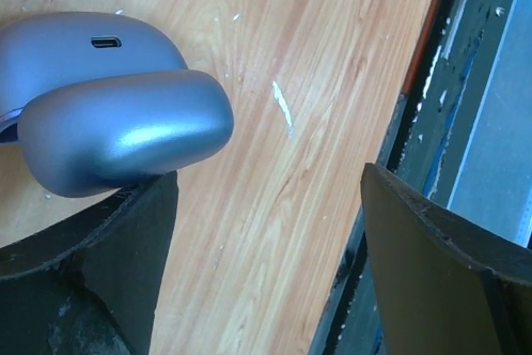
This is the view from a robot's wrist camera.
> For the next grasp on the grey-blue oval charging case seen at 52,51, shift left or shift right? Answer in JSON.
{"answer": "left"}
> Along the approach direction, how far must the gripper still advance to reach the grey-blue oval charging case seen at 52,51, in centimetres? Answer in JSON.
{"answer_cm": 0.7}
